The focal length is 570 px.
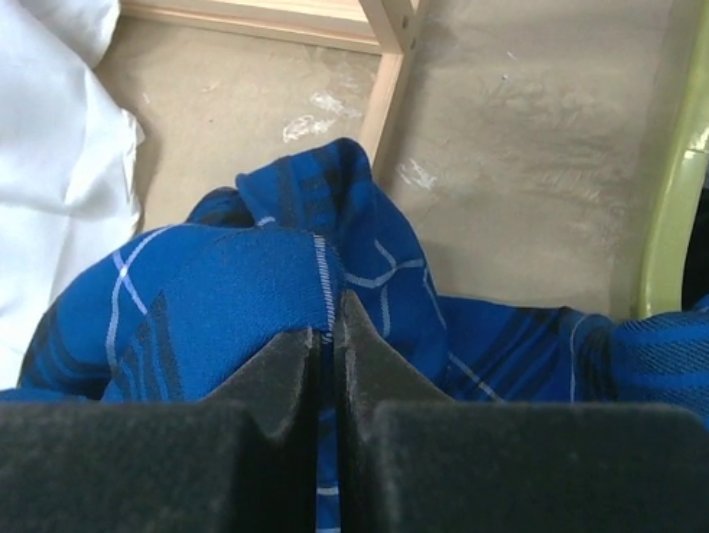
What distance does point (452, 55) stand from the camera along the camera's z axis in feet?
1.05

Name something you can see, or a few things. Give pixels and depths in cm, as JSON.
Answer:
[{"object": "shirt", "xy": [223, 293], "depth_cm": 12.6}]

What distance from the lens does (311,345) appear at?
4.10 inches

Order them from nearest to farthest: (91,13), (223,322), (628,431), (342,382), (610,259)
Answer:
(628,431), (342,382), (223,322), (610,259), (91,13)

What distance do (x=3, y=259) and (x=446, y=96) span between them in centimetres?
30.6

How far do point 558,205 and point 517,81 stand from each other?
0.238 feet

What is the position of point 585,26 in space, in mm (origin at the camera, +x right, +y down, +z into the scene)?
(125, -130, 303)

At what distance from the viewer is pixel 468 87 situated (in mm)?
317

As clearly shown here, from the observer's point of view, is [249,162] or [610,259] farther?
[249,162]

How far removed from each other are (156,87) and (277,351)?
1.060ft

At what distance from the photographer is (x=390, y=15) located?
0.871ft

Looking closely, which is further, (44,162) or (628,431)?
(44,162)

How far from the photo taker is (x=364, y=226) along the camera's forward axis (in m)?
0.19

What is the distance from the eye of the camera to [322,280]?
128 millimetres

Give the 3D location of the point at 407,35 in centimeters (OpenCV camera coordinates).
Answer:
(2.9, -12.5, 30.2)

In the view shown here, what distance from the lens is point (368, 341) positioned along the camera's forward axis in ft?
0.35

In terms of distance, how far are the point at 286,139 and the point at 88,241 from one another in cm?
14.8

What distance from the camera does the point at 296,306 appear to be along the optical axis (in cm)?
12.1
